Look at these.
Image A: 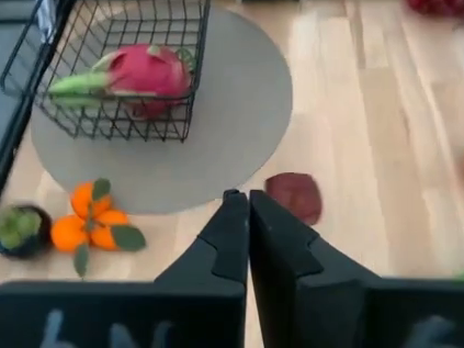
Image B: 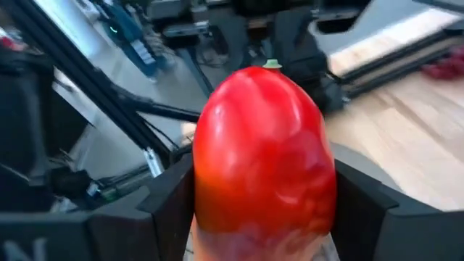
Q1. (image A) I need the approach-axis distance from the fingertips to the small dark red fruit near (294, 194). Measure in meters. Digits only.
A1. 0.216

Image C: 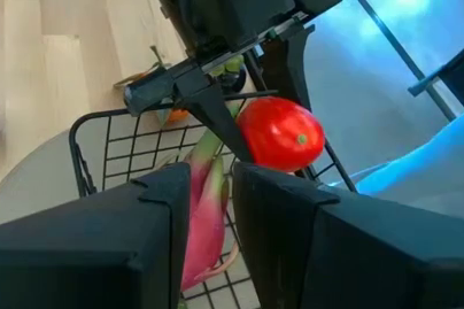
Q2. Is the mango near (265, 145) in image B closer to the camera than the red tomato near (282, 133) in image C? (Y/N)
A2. Y.

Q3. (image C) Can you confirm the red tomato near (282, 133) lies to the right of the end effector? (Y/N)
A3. Y.

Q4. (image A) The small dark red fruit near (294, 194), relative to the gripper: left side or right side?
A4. right

